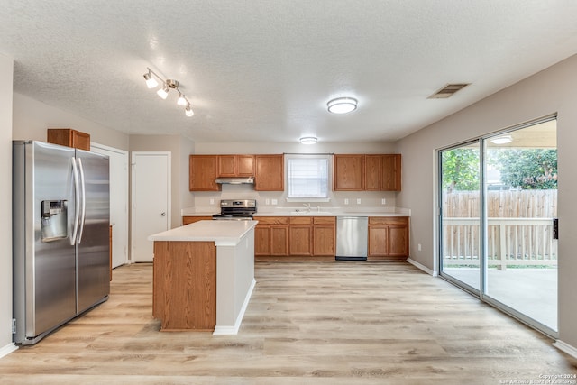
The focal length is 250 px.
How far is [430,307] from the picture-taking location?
2.89 metres

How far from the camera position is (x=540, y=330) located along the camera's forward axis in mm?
2346

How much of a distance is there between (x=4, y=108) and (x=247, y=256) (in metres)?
2.53

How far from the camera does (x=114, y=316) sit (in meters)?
2.66

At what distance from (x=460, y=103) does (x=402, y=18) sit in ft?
6.73

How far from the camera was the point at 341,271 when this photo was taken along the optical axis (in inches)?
168

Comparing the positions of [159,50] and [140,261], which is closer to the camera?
[159,50]

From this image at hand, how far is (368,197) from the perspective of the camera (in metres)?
5.58

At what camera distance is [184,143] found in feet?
16.3

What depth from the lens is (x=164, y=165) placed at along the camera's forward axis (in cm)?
475

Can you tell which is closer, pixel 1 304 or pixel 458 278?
pixel 1 304

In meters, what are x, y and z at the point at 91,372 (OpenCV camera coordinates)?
(-1.42, 1.30, 1.83)

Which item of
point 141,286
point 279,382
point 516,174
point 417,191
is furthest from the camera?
point 417,191

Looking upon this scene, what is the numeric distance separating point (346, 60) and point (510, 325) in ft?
9.67

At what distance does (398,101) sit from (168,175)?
13.2 ft

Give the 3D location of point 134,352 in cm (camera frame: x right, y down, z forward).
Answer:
(-126, 130, 207)

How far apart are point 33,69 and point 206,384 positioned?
301cm

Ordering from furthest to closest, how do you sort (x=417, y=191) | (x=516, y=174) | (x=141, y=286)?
(x=417, y=191) > (x=141, y=286) > (x=516, y=174)

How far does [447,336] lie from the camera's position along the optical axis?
228cm

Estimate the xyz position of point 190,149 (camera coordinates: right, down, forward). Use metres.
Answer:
(-2.04, -0.90, 5.28)

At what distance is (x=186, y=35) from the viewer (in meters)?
1.76

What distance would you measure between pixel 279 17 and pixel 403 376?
2.55 meters

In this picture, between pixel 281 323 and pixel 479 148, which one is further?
pixel 479 148
